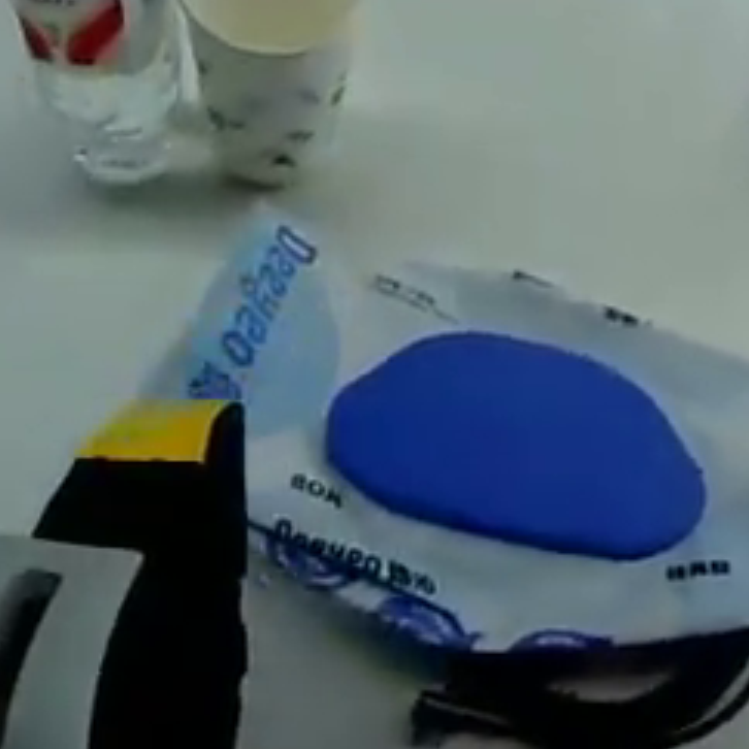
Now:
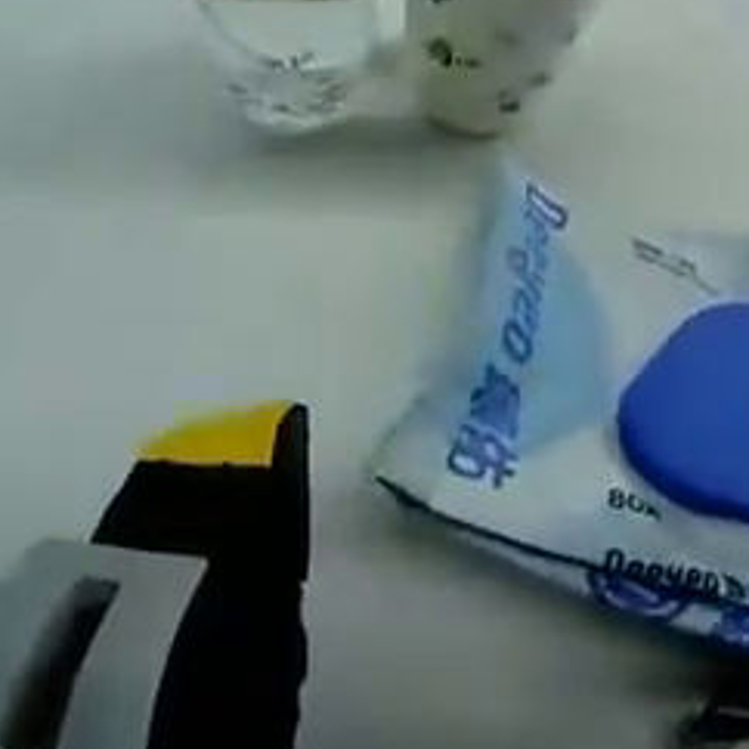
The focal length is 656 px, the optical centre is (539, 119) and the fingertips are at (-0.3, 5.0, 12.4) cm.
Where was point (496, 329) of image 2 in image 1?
[216, 337]
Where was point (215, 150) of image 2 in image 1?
[67, 198]
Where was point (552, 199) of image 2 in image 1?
[303, 239]
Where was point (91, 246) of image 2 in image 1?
out of view
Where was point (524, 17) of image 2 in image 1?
[266, 86]
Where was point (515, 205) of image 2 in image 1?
[258, 244]
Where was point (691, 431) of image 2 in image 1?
[389, 437]
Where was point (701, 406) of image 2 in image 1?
[413, 417]
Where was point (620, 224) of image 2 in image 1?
[371, 260]
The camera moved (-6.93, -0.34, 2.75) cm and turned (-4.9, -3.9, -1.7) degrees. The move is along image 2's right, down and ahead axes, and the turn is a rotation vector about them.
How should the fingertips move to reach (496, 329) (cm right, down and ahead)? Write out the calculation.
In image 1: (216, 337)
Lens distortion: too large to triangulate
Depth ~ 14.3 cm
Right of the camera ~ -1.0 cm
Down from the camera ~ 4.8 cm
From the fingertips = (right, down, depth) - fingertips = (-1.0, 4.8, 14.3) - (-0.3, 5.0, 12.4) = (-0.7, -0.2, 1.9) cm
Between the fingers? no
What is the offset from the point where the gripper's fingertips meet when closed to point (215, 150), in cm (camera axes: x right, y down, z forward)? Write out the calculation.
In image 1: (67, 198)
Lens distortion: too large to triangulate
Depth ~ 19.0 cm
Right of the camera ~ -10.3 cm
Down from the camera ~ 1.0 cm
From the fingertips = (right, down, depth) - fingertips = (-10.3, 1.0, 19.0) - (-0.3, 5.0, 12.4) = (-10.0, -4.0, 6.6) cm
Between the fingers? no
